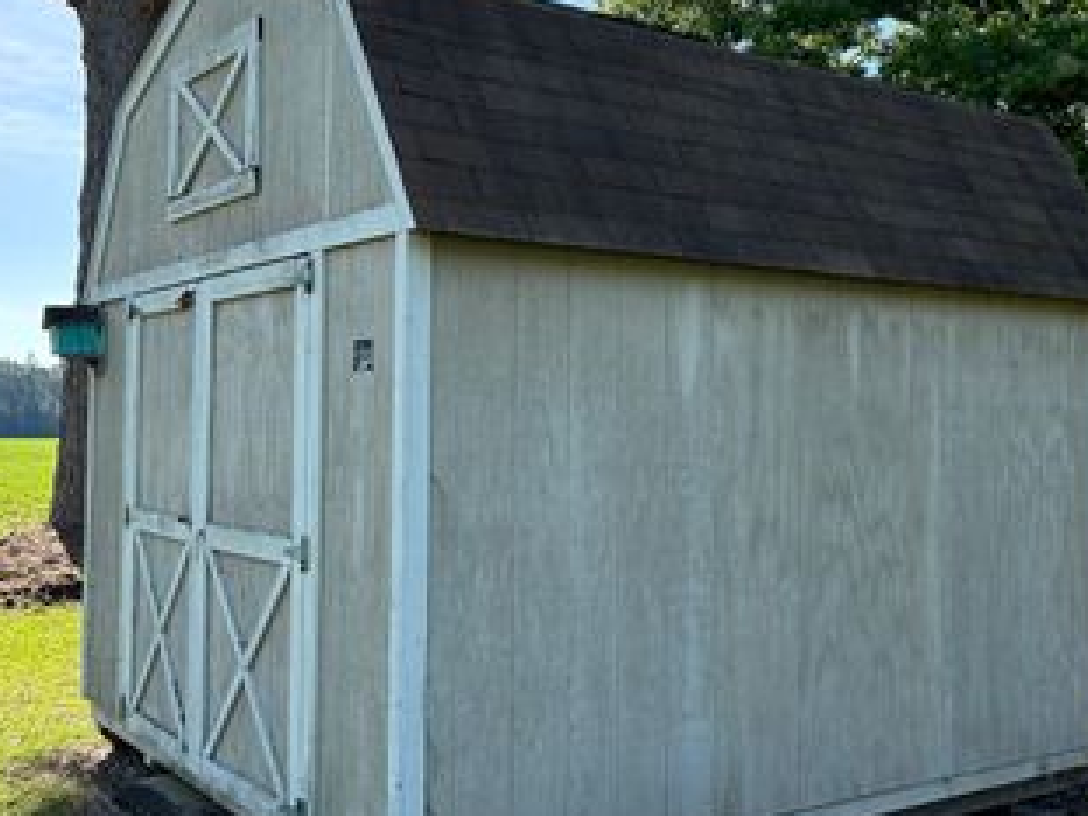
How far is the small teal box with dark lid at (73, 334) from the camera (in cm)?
575.4
